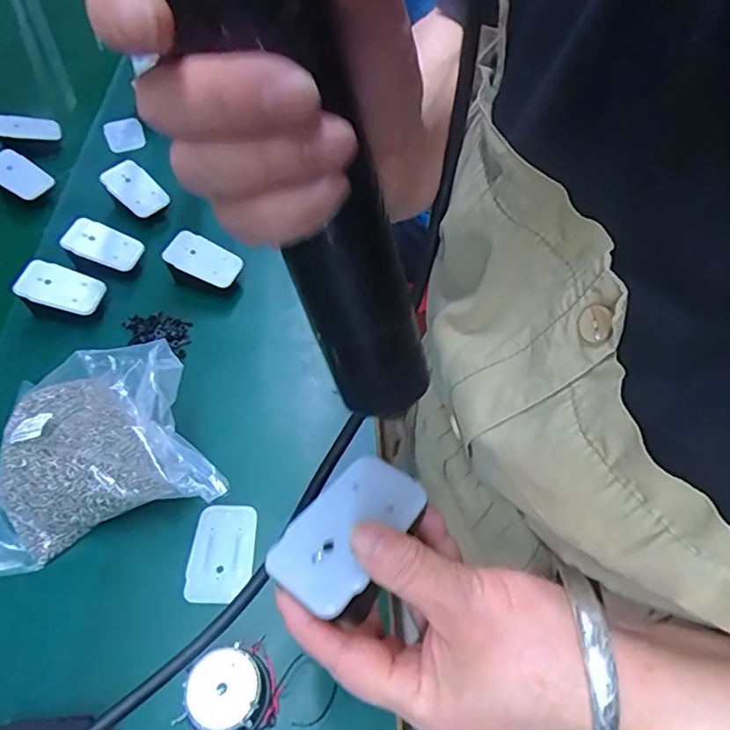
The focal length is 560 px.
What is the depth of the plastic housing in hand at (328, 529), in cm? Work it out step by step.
Edge pixels: (384, 461), (305, 607)
Actual size ≈ 7.4 cm
Size in the image = √((384 - 305)² + (607 - 461)²) = 166 px
Depth = focal length × actual size / size in the image = 560 × 7.4 / 166 = 25.0 cm
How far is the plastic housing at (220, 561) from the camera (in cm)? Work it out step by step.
Edge pixels: (220, 505), (220, 605)
Actual size ≈ 7.4 cm
Size in the image = 605 - 505 = 100 px
Depth = focal length × actual size / size in the image = 560 × 7.4 / 100 = 41.4 cm
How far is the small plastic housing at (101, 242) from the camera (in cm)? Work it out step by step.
Edge pixels: (67, 230), (139, 261)
Actual size ≈ 8.0 cm
Size in the image = √((139 - 67)² + (261 - 230)²) = 78 px
Depth = focal length × actual size / size in the image = 560 × 8.0 / 78 = 57.4 cm
